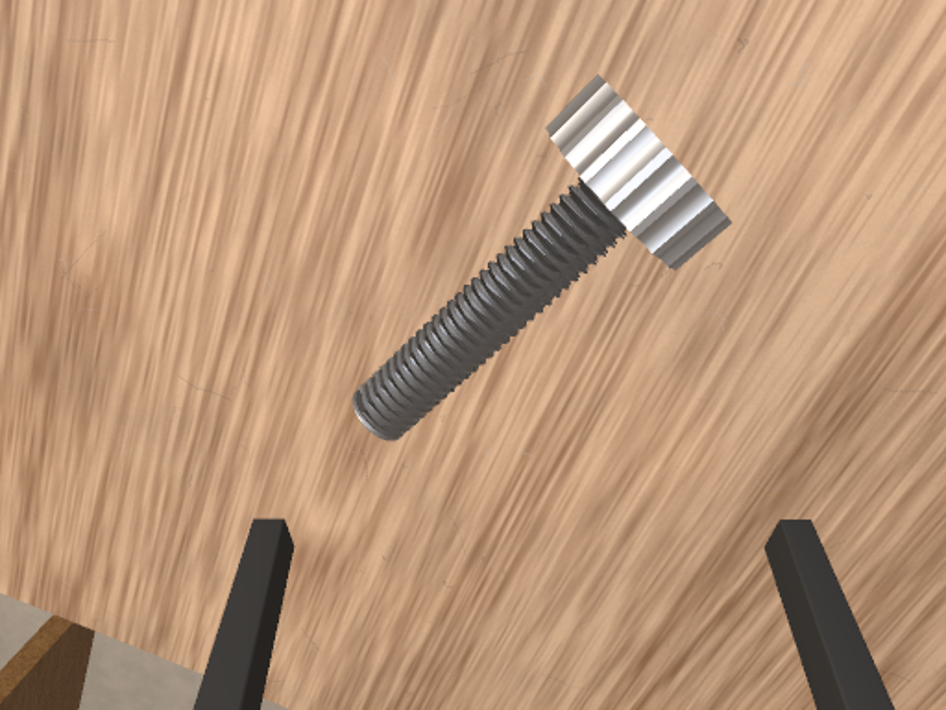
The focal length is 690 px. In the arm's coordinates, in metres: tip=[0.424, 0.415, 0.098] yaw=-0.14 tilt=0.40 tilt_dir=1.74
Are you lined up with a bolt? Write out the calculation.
Bolt: pixel (549, 254)
Spot straight below the gripper: (547, 351)
Error right in the picture: about 0.000 m
Error up in the picture: about 0.039 m
Picture right, in the arm's axes = (cos(yaw), sin(yaw)) = (cos(-0.14), sin(-0.14)) = (0.990, -0.140)
Picture up, in the arm's axes = (-sin(yaw), cos(yaw)) = (0.140, 0.990)
Move = error right * picture right + error up * picture up = 0.000 * (0.990, -0.140) + 0.039 * (0.140, 0.990) = (0.005, 0.039) m
New position = tip + move = (0.424, 0.415) + (0.005, 0.039) = (0.429, 0.454) m
Distance to move = sqrt(0.005^2 + 0.039^2) = 0.039 m
Lined up (within 0.02 m)? 0.039 >= 0.02, so no
